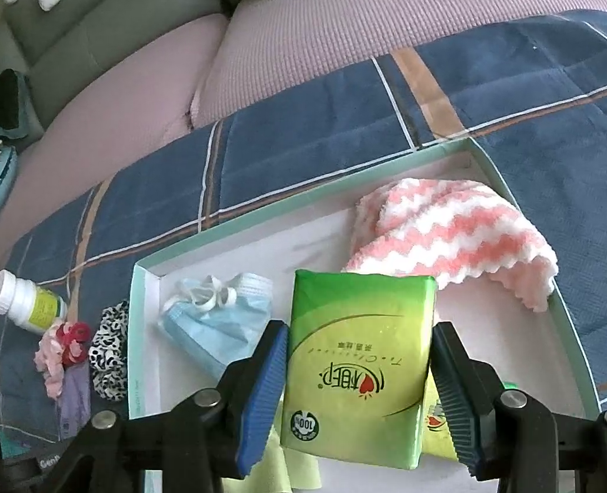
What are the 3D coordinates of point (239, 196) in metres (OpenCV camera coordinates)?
(-0.058, -0.045, 0.322)

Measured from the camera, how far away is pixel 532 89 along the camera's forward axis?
24.1 cm

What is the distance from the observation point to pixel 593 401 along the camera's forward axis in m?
0.124

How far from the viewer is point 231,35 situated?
1.834 feet

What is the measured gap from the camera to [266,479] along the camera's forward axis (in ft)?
0.610

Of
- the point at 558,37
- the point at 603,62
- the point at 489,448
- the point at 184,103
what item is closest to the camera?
the point at 489,448

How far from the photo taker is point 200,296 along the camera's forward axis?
254 millimetres

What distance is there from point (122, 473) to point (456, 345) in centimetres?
9.0

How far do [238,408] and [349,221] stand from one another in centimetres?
19.8

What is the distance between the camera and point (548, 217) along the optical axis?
19.4 centimetres

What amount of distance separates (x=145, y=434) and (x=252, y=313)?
0.170 meters

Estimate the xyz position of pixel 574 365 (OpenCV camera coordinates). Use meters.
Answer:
(0.138, 0.064, 0.142)

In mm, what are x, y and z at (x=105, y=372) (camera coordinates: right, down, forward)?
(-177, 109, 270)

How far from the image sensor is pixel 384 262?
0.177 meters

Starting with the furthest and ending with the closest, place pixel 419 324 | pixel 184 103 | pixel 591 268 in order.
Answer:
pixel 184 103 > pixel 591 268 > pixel 419 324

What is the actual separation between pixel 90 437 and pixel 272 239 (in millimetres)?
225

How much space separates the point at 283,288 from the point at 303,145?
0.138 meters

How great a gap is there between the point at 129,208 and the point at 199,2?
0.693 metres

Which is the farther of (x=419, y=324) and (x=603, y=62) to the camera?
(x=603, y=62)

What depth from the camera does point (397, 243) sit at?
0.589 feet

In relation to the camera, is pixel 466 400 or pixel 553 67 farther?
pixel 553 67

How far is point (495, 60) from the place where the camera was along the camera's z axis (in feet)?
0.903
